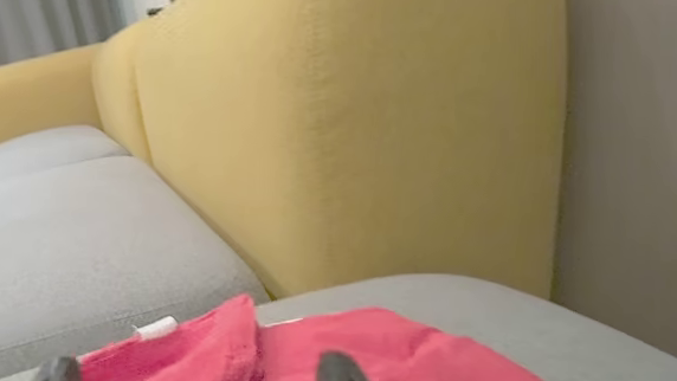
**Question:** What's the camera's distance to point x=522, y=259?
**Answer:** Roughly 72.7 centimeters.

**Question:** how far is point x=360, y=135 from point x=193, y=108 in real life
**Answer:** Roughly 44.3 centimeters.

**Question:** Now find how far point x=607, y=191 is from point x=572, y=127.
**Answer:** Roughly 8.0 centimeters.

